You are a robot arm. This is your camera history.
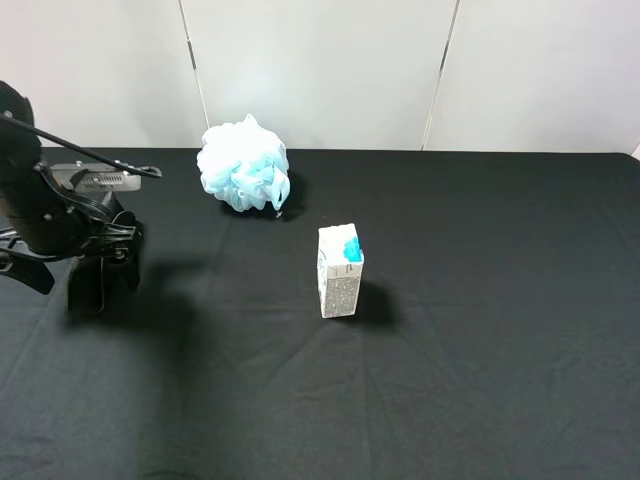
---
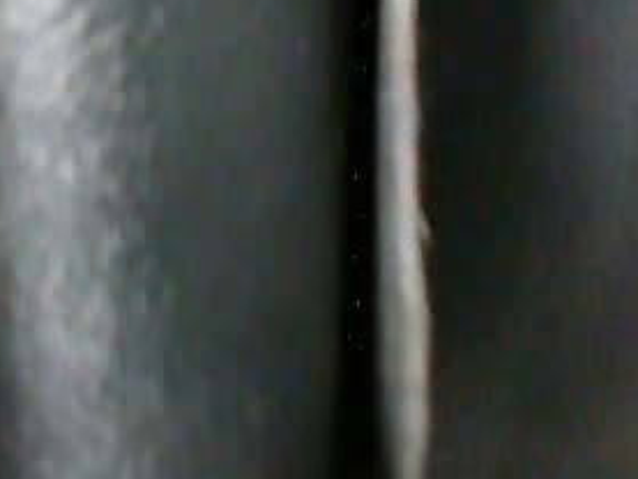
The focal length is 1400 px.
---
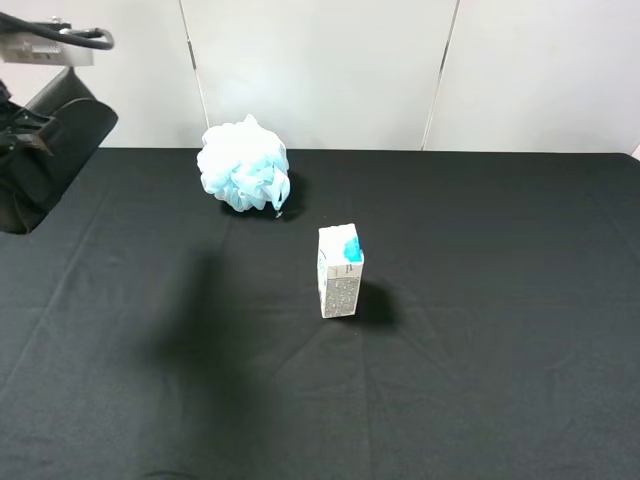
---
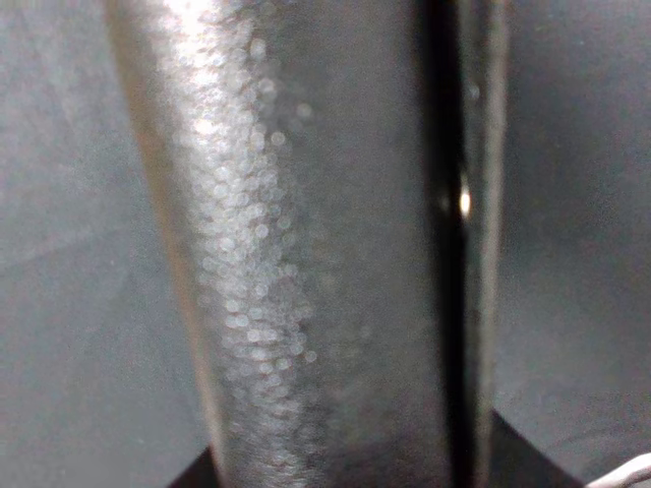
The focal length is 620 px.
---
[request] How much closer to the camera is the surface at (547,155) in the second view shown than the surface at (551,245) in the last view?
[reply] 0.169 metres
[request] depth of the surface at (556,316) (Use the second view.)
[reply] roughly 0.156 metres
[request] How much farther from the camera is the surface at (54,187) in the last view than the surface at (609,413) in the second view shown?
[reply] 0.124 metres
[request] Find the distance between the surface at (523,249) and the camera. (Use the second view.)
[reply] roughly 0.152 metres
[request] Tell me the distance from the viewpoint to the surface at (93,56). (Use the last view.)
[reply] roughly 0.271 metres
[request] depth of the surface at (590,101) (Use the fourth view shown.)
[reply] roughly 0.297 metres
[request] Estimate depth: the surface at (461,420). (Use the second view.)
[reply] roughly 0.160 metres
